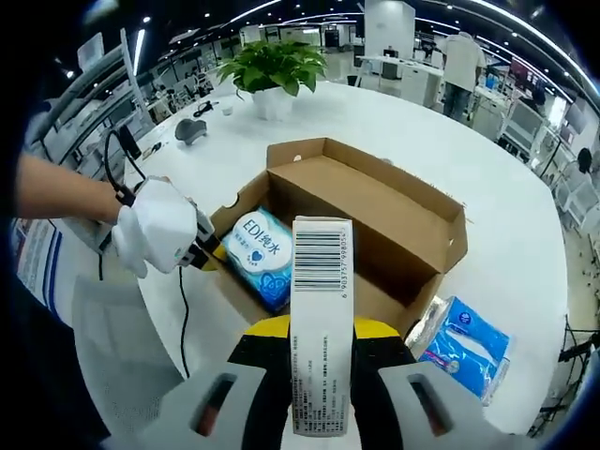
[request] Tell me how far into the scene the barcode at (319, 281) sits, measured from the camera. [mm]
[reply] I'd say 89 mm.
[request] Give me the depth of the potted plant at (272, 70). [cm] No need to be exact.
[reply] That's 45 cm.
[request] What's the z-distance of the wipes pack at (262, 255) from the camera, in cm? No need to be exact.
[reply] Close to 24 cm.
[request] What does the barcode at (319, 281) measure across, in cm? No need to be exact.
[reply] Approximately 2 cm.
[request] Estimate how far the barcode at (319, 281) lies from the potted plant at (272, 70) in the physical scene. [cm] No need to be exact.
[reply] I'd say 63 cm.
